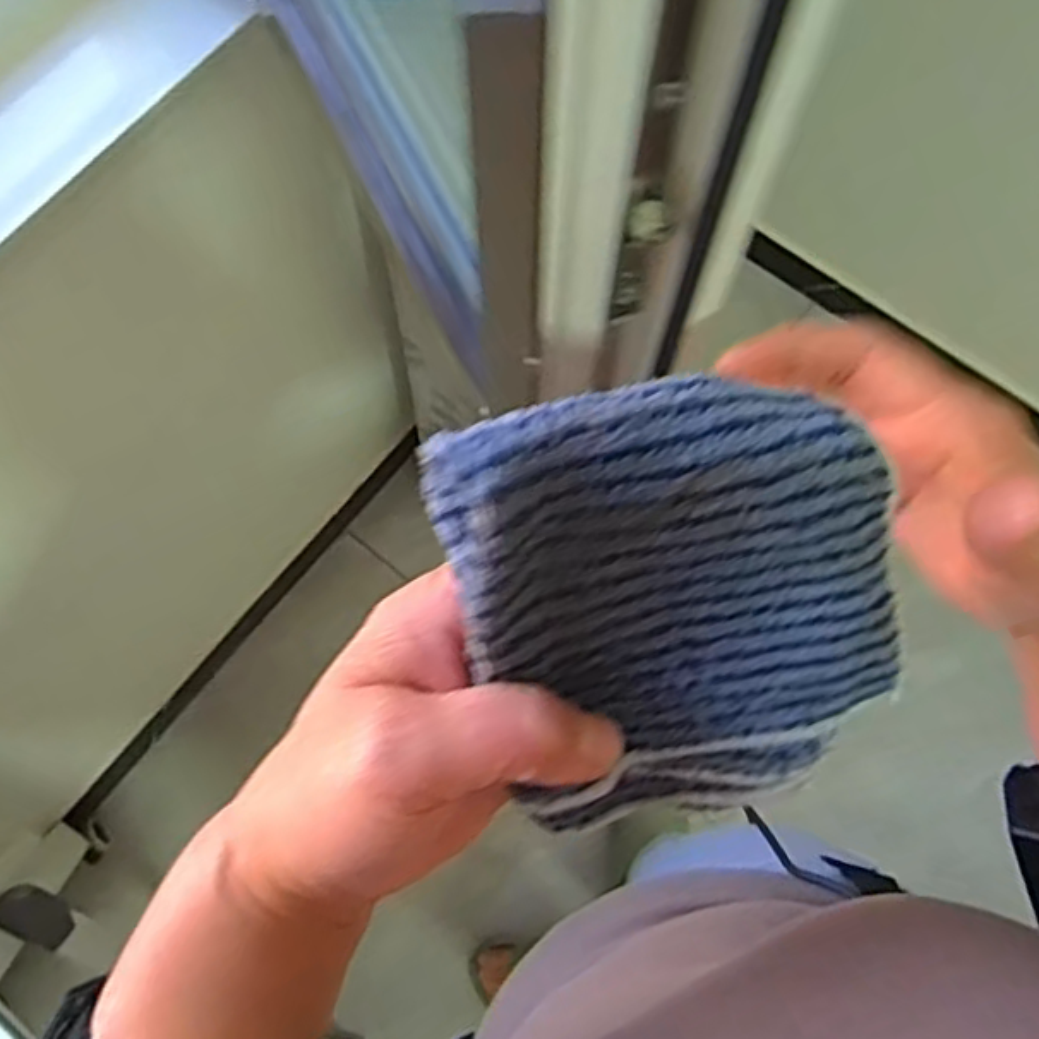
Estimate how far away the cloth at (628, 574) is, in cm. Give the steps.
Edge pixels: (419, 492), (894, 492)
Real size: about 11.5 cm
Size in pixels = 894 - 419 = 475 px
Focal length: about 960 px
Distance = focal length * real size / size in pixels = 960 * 11.5 / 475 = 23.2 cm
